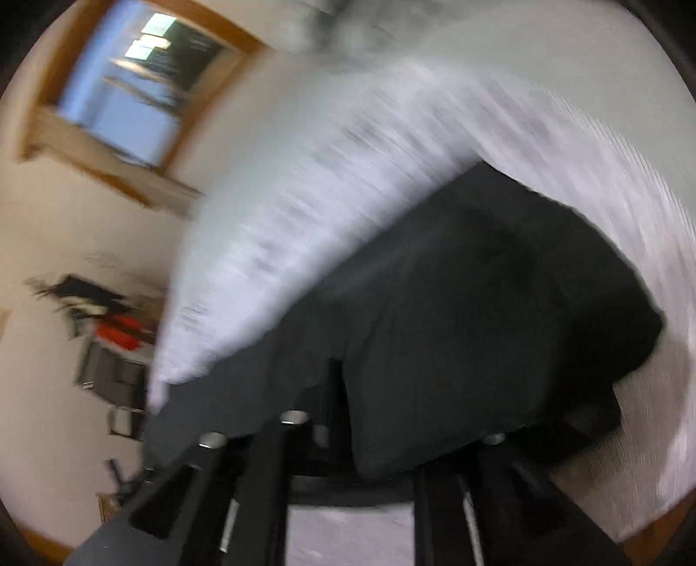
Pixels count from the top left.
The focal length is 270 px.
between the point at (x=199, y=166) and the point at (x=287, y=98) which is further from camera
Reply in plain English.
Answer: Comparing the point at (x=287, y=98) and the point at (x=199, y=166), the more distant object is the point at (x=199, y=166).
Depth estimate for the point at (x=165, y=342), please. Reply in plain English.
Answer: The range from the camera to the point at (x=165, y=342) is 96 centimetres.
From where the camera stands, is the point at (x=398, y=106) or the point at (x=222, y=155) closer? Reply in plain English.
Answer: Looking at the point at (x=398, y=106) and the point at (x=222, y=155), the camera sits closer to the point at (x=398, y=106).
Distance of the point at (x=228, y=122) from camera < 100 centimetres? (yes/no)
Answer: no
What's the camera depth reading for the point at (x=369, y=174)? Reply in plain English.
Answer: Measured from the camera, the point at (x=369, y=174) is 35 centimetres away.
